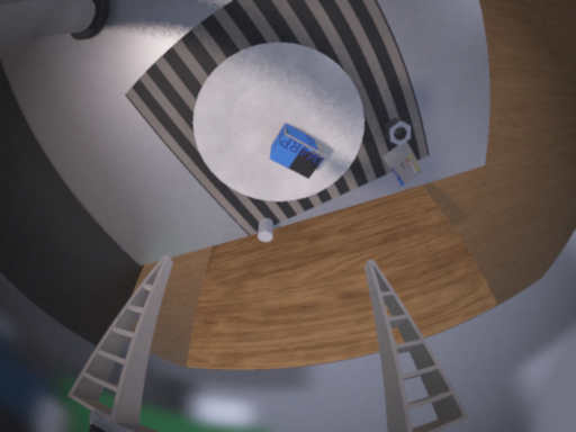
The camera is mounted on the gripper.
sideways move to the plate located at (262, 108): 2.6 cm left.
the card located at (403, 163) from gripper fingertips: 36.7 cm.
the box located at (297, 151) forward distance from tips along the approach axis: 21.8 cm.
